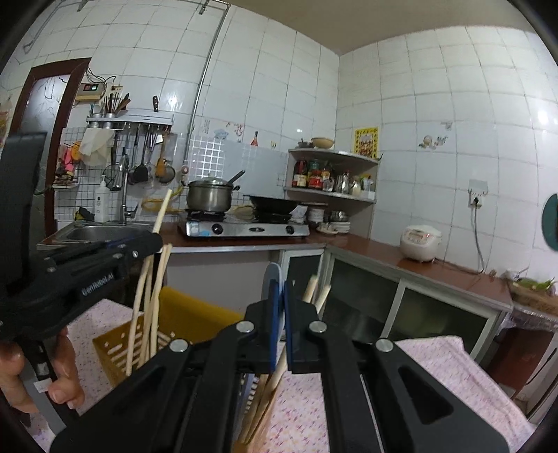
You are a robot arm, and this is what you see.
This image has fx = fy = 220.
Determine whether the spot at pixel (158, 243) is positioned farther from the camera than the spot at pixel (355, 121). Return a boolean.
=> false
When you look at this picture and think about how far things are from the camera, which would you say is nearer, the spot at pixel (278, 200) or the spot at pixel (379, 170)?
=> the spot at pixel (278, 200)
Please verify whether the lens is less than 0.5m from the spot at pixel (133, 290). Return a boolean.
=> false
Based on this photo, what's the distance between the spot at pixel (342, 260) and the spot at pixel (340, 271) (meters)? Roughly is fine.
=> 0.1m
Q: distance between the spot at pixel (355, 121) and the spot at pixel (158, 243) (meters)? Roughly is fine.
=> 2.0m
